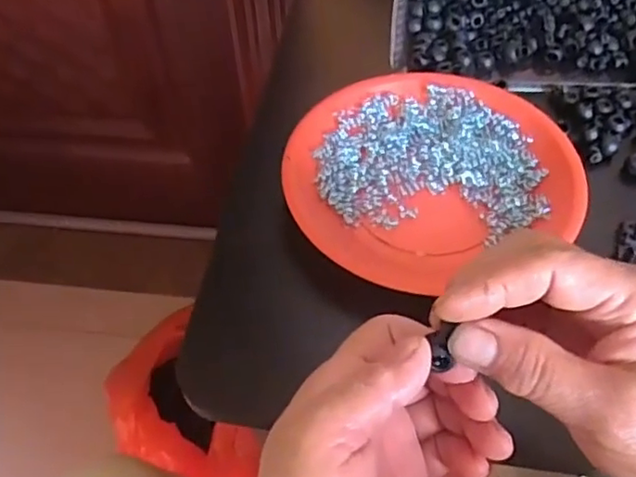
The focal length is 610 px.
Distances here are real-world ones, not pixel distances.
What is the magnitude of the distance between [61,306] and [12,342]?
120 millimetres

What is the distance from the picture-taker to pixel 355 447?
0.214m

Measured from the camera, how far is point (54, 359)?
135.1 cm

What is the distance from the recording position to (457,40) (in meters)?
0.507

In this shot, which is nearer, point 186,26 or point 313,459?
point 313,459

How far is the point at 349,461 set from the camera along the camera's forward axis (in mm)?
209

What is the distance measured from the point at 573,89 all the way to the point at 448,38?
0.353 ft

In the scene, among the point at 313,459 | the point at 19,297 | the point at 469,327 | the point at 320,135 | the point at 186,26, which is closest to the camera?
the point at 313,459

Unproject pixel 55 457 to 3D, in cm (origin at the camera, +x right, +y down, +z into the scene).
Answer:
(-57.5, 47.8, 134.5)

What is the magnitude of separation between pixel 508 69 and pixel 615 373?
0.349 meters

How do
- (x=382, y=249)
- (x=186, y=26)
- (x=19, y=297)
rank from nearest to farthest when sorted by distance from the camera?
1. (x=382, y=249)
2. (x=186, y=26)
3. (x=19, y=297)

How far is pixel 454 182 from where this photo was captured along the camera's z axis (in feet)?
1.399

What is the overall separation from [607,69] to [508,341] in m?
0.365

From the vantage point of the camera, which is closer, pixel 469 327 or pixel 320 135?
pixel 469 327

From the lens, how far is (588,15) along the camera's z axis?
19.93 inches

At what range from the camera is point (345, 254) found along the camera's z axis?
378 millimetres

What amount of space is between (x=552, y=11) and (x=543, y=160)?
167mm

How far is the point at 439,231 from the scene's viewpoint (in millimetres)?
409

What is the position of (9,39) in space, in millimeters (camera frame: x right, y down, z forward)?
(-501, -323, 998)

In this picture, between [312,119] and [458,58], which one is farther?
[458,58]

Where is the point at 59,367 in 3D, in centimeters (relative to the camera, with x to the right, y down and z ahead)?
(-57.0, 28.5, 135.5)

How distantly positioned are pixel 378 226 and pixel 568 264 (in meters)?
0.198

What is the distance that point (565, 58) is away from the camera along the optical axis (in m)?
0.498
